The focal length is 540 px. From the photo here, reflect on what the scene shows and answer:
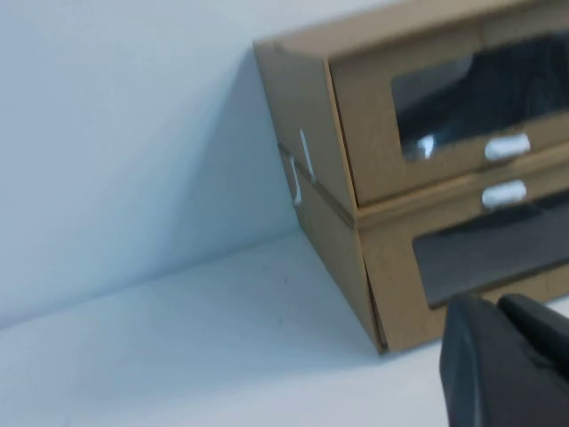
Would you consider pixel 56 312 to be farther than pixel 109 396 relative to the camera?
Yes

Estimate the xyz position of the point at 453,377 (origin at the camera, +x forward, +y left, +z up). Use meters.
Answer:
(0.108, -0.035, -0.031)

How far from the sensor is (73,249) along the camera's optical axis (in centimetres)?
72.5

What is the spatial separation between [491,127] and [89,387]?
0.466 metres

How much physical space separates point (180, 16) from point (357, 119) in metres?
0.347

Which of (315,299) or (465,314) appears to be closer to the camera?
(465,314)

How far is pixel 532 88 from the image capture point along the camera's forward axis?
1.405 feet

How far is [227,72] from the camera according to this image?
0.690 m

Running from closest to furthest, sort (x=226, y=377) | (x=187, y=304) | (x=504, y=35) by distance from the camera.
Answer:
1. (x=504, y=35)
2. (x=226, y=377)
3. (x=187, y=304)

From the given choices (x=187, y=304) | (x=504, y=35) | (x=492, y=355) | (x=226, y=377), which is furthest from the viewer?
(x=187, y=304)

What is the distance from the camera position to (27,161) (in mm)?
671

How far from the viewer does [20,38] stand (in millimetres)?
622

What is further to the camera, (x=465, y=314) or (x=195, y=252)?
(x=195, y=252)

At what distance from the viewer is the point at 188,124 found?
0.702 m

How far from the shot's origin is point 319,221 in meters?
0.598

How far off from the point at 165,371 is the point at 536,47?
1.483ft

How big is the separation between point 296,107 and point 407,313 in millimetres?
221

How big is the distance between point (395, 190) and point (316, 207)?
0.160 meters

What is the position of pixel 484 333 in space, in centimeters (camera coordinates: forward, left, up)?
(9.7, -3.7, -2.0)

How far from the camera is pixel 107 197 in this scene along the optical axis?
71.1 cm

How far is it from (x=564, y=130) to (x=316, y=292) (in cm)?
30.7

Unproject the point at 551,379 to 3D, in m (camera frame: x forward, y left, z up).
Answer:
(0.084, -0.042, -0.024)

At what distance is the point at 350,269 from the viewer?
0.504 metres
